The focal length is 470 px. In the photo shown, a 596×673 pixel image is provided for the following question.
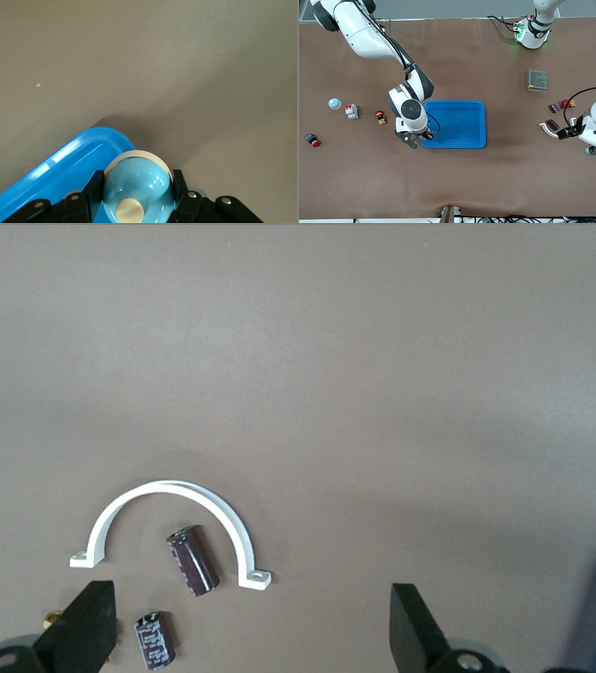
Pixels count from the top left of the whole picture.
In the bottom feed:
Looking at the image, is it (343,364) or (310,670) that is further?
(310,670)

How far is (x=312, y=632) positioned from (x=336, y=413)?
0.711 feet

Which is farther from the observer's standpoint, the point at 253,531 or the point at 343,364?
the point at 253,531

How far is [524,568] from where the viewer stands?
1.434 ft

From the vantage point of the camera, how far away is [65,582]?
489 mm

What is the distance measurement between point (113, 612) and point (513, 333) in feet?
1.277

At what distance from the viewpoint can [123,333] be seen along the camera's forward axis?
0.445m

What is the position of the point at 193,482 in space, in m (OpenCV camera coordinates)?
(-0.103, 0.033, 0.458)

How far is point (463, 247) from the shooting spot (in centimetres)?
40.3

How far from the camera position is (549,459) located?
42.1cm

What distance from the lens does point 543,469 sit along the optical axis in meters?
0.423

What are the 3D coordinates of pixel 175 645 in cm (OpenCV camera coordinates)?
(-12.8, 20.3, 48.5)

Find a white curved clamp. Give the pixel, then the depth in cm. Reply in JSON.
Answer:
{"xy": [168, 487], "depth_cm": 44.0}

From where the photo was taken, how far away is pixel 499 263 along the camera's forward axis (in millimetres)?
402

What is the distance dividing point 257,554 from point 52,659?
352 mm

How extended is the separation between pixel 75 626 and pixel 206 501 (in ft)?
1.030

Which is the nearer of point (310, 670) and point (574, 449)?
point (574, 449)

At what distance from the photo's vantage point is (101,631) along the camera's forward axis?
141mm
